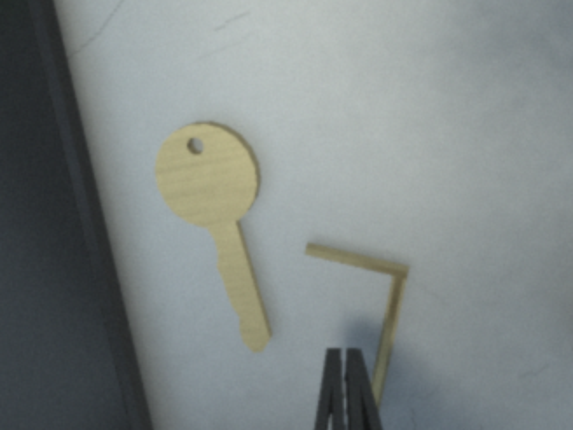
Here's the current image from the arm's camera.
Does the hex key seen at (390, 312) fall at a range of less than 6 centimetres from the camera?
Nope.

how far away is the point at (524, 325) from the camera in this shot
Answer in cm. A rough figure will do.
Roughly 14 centimetres.

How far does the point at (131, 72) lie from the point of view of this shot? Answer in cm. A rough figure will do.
I'd estimate 14 centimetres.

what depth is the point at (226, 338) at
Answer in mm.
Maybe 163 millimetres.

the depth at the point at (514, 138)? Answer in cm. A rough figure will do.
13 centimetres from the camera.

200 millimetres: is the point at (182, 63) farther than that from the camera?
Nope.

